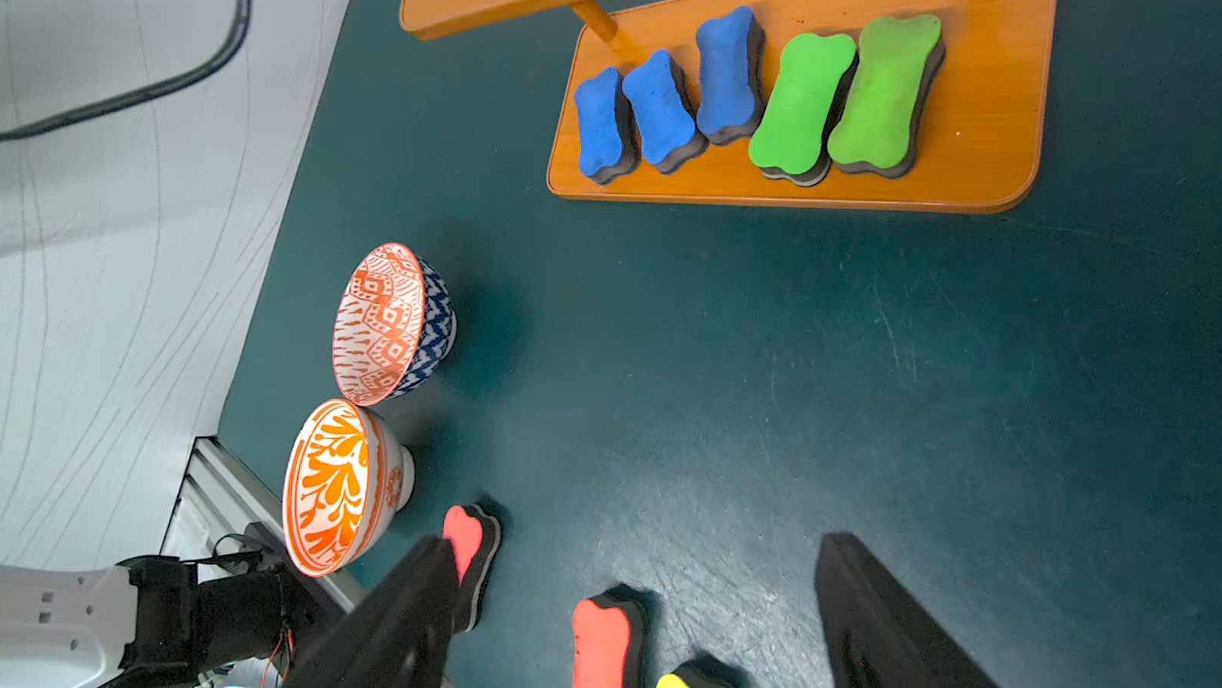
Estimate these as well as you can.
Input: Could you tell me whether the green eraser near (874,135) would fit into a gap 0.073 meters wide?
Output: yes
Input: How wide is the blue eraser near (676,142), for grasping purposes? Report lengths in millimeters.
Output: It's about 35 millimeters across.
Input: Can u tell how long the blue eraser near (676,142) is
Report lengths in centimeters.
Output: My estimate is 6.9 centimeters.
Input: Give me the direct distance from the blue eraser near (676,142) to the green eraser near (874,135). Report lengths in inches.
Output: That's roughly 4.3 inches.
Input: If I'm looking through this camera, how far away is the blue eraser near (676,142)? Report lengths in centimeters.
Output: It's about 31.1 centimeters away.
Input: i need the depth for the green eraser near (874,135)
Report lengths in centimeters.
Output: It's roughly 24.6 centimeters from the lens.
